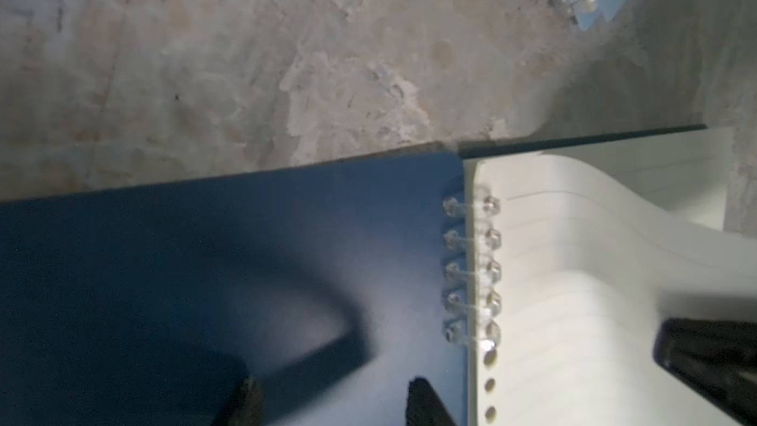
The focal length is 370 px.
### So how far away from us is the cream notebook at column 611, row 407 in this picture (cm)? Just the number.
13.9

### Move the jaws to point at the navy notebook cover at column 41, row 339: how far each way (cm)? Just the number. Use signs: + is right and down.
[-6.1, -2.6]

### I'm trying to aim at the cream notebook at column 611, row 407 — tell me the sideways and up/down shift. Report lengths in cm. Just the number. Positive means right and down.
[10.7, 4.7]

### Depth to the navy notebook cover at column 41, row 339, please. Report lengths in cm. Just the number.
7.7

